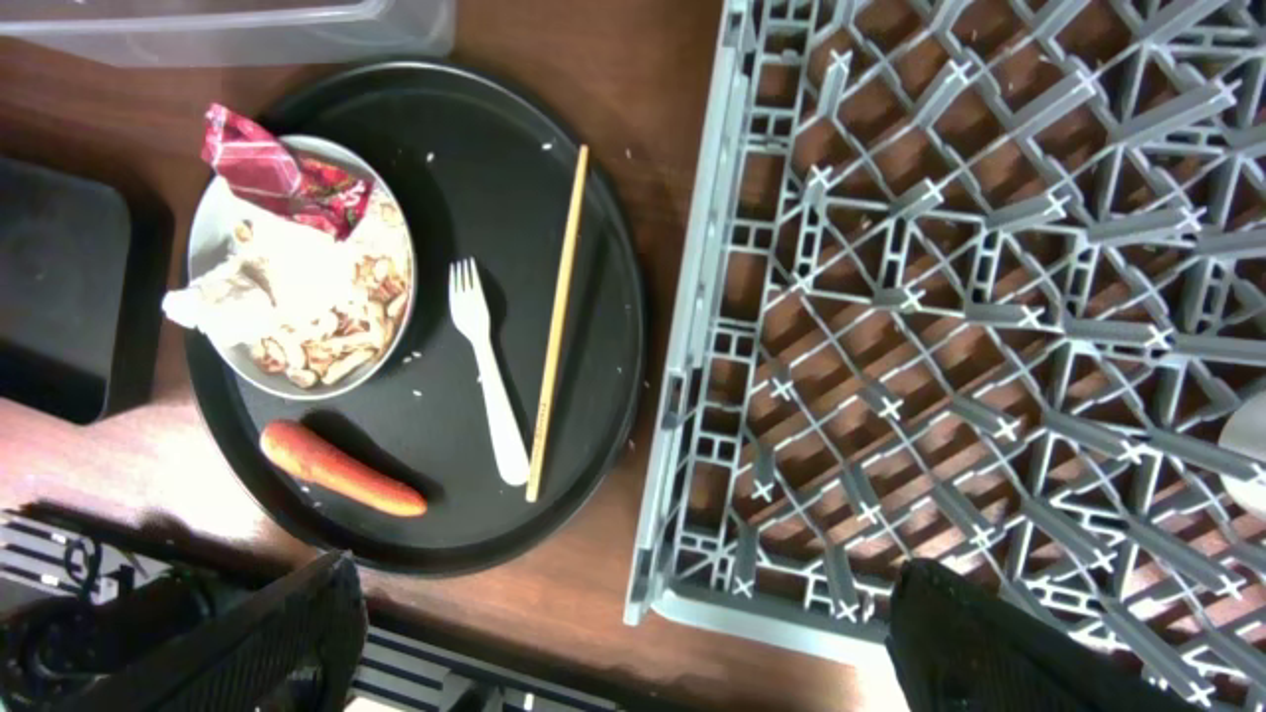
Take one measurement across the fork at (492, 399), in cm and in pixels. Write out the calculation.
True span ≈ 16.2 cm
Opposite edges: (456, 261), (515, 485)
Span in pixels = √((515 − 456)² + (485 − 261)²) = 232 px
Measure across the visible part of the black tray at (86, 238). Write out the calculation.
True span ≈ 19.7 cm
Opposite edges: (86, 180), (86, 424)
Span in pixels = 424 − 180 = 244 px
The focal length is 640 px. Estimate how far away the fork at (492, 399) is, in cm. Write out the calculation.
Distance from the camera = focal length × true span ÷ span in pixels = 640 × 16.2 ÷ 232 = 44.7 cm
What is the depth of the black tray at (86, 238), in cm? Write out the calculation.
Distance from the camera = focal length × true span ÷ span in pixels = 640 × 19.7 ÷ 244 = 51.7 cm
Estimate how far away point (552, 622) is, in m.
0.46
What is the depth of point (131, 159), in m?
0.51
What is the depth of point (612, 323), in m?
0.43
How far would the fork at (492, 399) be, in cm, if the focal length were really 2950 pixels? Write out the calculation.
Distance from the camera = focal length × true span ÷ span in pixels = 2950 × 16.2 ÷ 232 = 206.0 cm
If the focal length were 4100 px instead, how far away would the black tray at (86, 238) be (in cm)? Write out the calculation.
Distance from the camera = focal length × true span ÷ span in pixels = 4100 × 19.7 ÷ 244 = 331.0 cm
